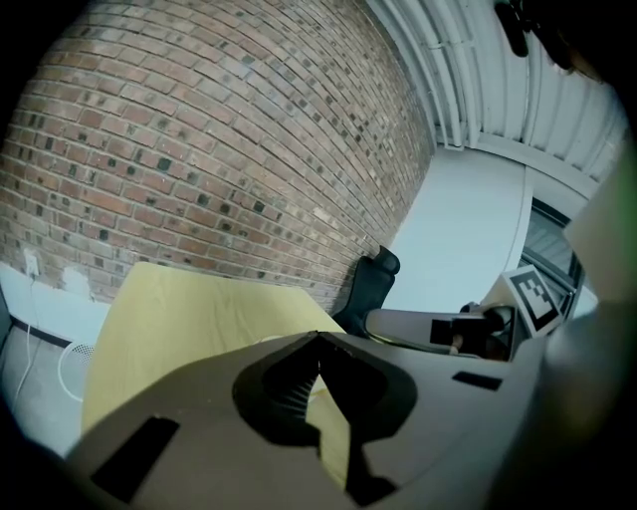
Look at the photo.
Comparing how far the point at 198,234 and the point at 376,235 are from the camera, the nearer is the point at 198,234.
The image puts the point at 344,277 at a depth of 49.4 in.
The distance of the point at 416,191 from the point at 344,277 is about 48.7 in.
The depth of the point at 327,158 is 26.5 in.
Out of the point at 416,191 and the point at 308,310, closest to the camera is the point at 308,310.
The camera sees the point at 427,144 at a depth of 46.4 in.
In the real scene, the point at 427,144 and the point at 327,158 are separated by 56.1 in, point to point.
